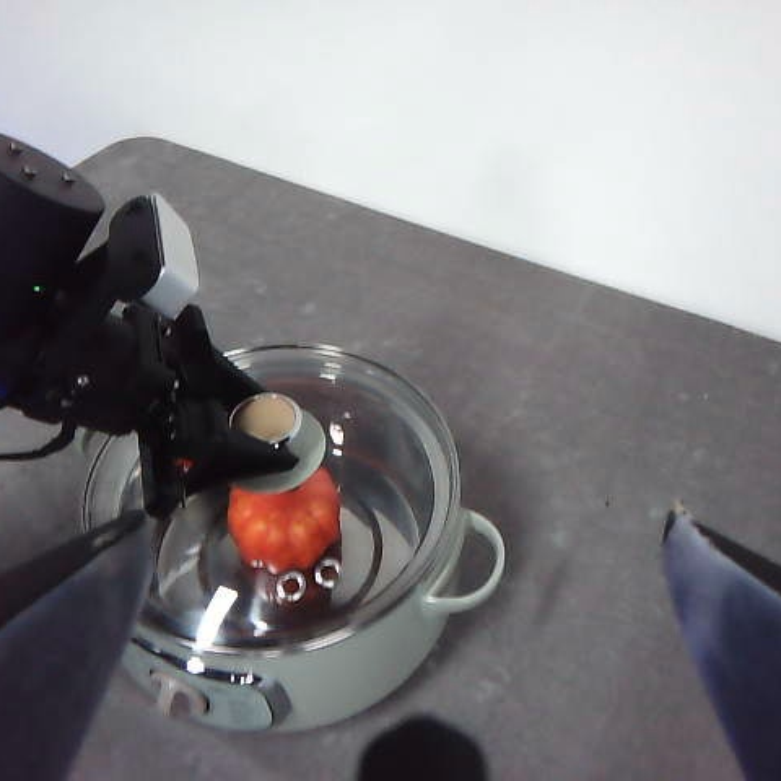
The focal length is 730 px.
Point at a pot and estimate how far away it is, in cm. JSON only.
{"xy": [239, 646], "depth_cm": 40.4}
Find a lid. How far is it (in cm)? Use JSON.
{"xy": [218, 597], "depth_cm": 53.8}
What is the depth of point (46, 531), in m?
0.599
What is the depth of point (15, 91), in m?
1.109
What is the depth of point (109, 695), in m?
0.511
